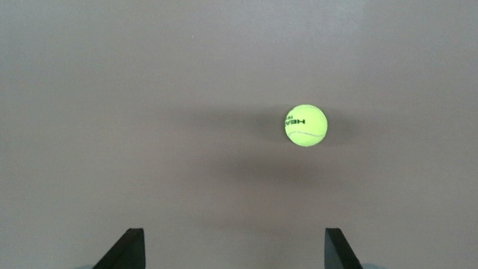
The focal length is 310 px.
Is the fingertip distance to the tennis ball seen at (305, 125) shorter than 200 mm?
no
